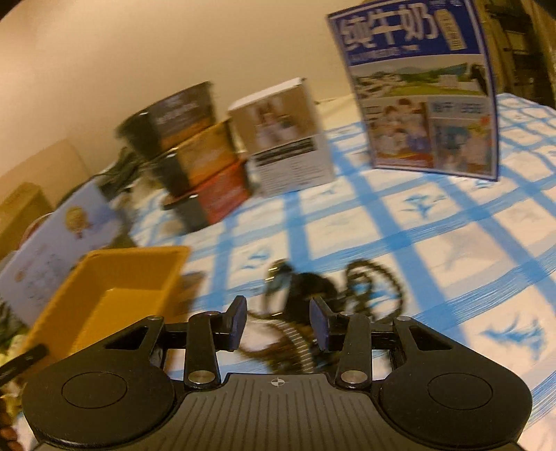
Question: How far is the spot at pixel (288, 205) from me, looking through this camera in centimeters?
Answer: 42.6 cm

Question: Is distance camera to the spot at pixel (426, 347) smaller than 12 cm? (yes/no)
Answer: Yes

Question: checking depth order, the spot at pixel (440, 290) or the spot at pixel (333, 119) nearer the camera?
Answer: The spot at pixel (440, 290)

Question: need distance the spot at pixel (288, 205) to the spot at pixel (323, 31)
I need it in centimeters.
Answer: 99.7 cm

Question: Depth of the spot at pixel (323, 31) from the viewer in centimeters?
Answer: 86.9 cm

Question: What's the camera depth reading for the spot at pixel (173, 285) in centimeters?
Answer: 28.5 cm

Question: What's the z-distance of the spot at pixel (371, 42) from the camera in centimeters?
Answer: 27.0 cm

